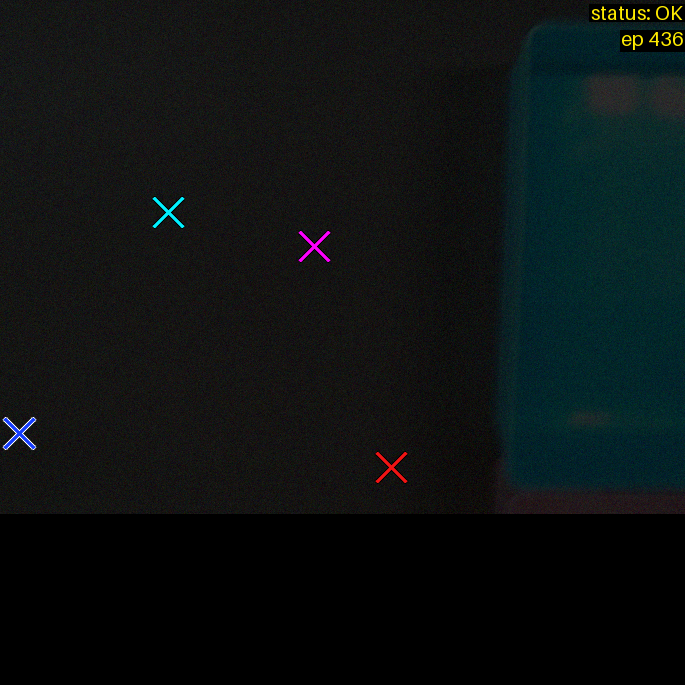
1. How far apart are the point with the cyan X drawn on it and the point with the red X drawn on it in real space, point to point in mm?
284
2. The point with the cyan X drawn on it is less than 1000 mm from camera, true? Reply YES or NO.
YES
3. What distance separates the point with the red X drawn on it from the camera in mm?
616
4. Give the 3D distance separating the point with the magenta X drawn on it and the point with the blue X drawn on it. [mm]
301
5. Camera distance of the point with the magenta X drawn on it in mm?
601
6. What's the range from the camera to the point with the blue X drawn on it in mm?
624
